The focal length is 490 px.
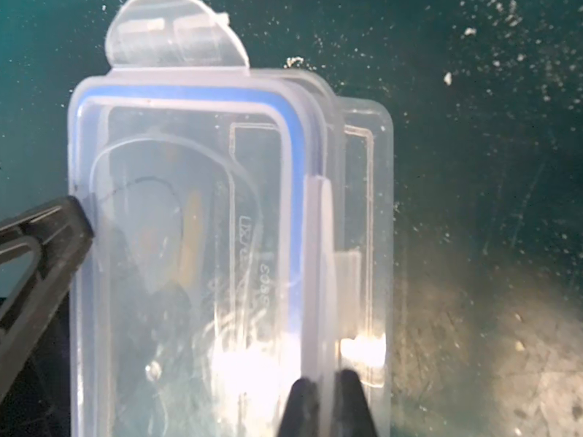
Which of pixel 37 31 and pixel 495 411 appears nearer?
pixel 495 411

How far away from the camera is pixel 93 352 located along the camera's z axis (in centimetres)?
15.6

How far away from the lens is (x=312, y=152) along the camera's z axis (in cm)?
9.9

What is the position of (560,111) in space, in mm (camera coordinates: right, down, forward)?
(64, -24, 112)

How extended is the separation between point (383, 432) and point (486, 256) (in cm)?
6.1

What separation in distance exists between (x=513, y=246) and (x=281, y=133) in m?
0.066

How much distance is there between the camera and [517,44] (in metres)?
0.115

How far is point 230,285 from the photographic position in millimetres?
136

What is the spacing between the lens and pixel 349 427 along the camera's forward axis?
0.275 ft

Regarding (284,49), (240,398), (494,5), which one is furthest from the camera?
(284,49)

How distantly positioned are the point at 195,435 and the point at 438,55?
0.386 feet

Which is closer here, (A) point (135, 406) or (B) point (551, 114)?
(B) point (551, 114)

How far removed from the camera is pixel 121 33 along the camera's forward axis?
5.22 inches

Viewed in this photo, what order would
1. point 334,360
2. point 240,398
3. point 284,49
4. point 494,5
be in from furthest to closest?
point 284,49 > point 240,398 > point 494,5 > point 334,360

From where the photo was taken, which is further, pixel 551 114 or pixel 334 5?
pixel 334 5

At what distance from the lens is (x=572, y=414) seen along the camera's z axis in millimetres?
124

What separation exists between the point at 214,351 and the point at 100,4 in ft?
0.592

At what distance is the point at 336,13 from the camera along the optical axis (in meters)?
0.148

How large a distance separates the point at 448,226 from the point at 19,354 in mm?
123

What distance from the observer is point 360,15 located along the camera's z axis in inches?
5.60

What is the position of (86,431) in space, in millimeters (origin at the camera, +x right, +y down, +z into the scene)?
(-60, 56, 158)

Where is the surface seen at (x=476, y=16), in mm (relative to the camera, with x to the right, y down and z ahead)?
(49, -49, 120)

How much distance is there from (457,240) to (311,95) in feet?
0.199
